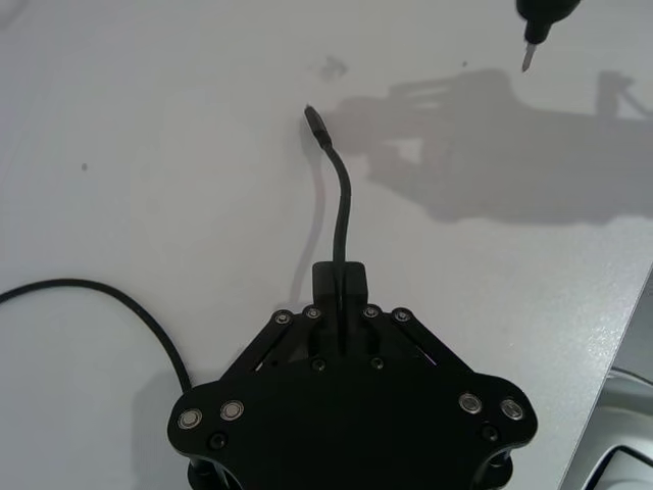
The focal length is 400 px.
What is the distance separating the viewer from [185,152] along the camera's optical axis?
0.821ft

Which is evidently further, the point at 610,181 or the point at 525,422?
the point at 610,181

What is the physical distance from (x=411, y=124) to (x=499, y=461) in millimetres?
197

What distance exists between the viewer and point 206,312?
0.207 meters

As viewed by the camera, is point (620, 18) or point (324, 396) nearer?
point (324, 396)

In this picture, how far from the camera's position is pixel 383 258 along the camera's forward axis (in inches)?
8.44

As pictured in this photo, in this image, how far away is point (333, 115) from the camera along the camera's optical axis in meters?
0.254

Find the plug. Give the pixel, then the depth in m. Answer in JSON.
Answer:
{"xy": [317, 121], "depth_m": 0.242}

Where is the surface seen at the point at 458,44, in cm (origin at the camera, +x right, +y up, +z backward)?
(9.0, 13.7, -26.9)

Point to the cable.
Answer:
[342, 209]

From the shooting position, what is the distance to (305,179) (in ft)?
0.783

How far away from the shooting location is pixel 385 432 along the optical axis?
93 millimetres

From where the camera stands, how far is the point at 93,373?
19.7 cm

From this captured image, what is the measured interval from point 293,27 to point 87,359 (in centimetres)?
25.4

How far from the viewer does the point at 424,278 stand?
20.7 centimetres

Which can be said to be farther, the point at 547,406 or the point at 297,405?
the point at 547,406

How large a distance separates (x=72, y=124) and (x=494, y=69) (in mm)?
280

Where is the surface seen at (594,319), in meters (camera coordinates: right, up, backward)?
(0.133, -0.036, -0.197)

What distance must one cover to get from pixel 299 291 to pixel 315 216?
1.77 inches
